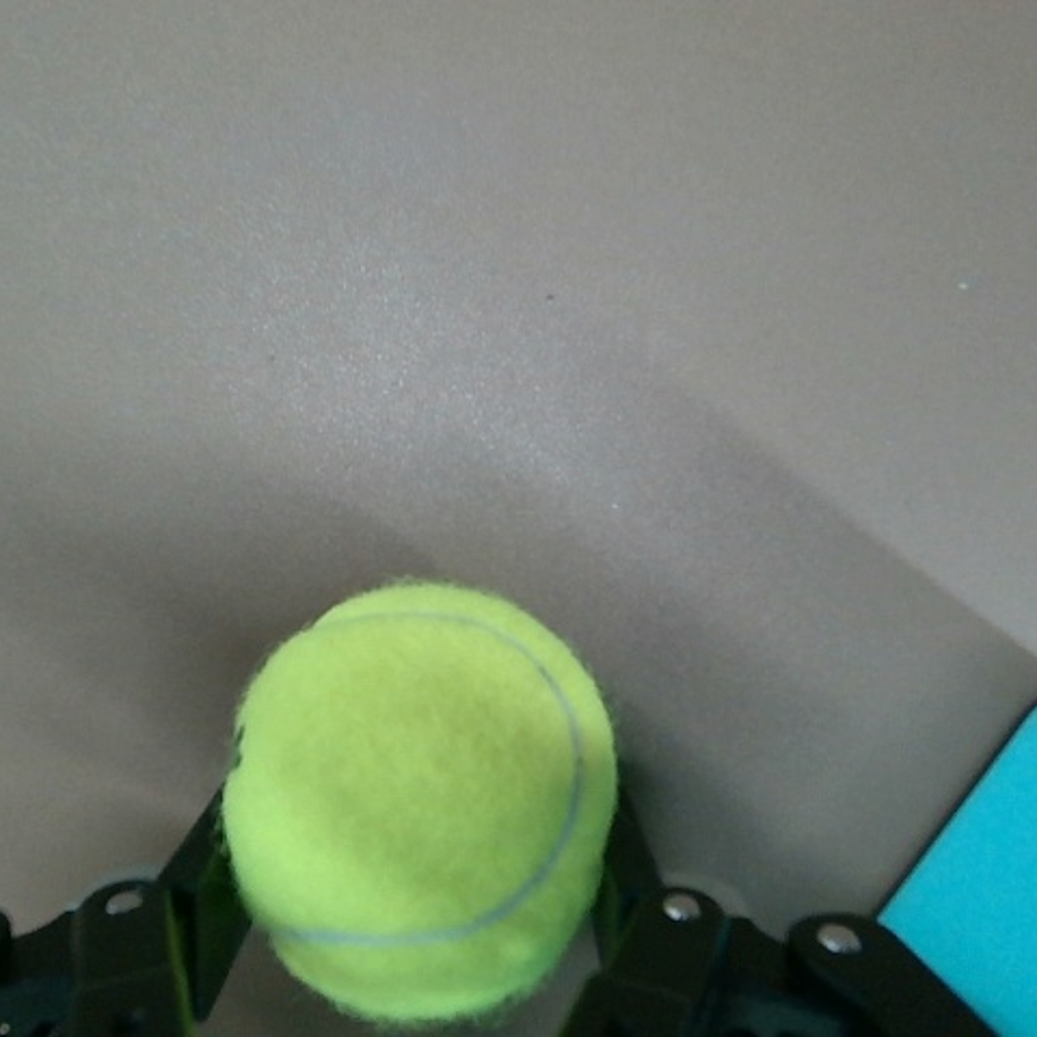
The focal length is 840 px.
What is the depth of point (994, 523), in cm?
18.2
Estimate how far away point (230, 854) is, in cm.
13.2
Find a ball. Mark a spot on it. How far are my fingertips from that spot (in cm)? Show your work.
Where the fingertips would meet: at (432, 826), depth ≈ 16.4 cm
Ball: at (422, 783), depth ≈ 12.9 cm
Forward = object depth - fingertip depth = 12.9 - 16.4 = -3.5 cm
Right of the fingertips ≈ 0.1 cm
Down from the fingertips ≈ -1.9 cm
Total distance = √(forward² + right² + down²) = √((-3.5)² + 0.1² + (-1.9)²) = 4.0 cm
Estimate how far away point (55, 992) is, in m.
0.10
